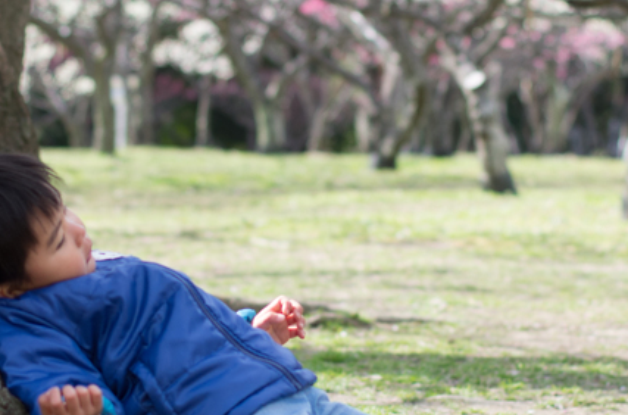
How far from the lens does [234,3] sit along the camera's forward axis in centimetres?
2938

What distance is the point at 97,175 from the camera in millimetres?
20574

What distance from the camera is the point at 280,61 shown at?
40.8 metres

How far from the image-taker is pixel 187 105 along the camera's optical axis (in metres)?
47.9

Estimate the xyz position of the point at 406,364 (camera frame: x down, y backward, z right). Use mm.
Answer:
(880, -6897, 519)

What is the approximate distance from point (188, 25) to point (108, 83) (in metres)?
14.8

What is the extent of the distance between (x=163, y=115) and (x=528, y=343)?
135 feet

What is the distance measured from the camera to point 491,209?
1676cm

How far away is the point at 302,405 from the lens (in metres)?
3.00

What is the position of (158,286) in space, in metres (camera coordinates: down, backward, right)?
(0.20, -3.04, -0.39)

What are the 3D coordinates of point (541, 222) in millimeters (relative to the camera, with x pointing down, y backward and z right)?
(192, -15202, 2803)

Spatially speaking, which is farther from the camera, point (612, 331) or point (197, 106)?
point (197, 106)

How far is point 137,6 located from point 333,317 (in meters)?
28.2

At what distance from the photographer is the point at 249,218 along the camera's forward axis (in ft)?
49.8

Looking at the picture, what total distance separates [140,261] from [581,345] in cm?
519

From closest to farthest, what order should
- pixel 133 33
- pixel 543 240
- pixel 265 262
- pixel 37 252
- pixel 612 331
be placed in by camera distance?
1. pixel 37 252
2. pixel 612 331
3. pixel 265 262
4. pixel 543 240
5. pixel 133 33

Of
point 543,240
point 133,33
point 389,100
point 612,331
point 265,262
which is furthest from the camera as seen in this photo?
point 133,33

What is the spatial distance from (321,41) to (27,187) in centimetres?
3437

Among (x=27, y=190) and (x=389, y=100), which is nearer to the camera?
(x=27, y=190)

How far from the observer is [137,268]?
3067 mm

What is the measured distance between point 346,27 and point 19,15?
71.2ft

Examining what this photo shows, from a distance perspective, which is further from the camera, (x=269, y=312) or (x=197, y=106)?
(x=197, y=106)

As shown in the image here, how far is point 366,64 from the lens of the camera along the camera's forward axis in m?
40.4
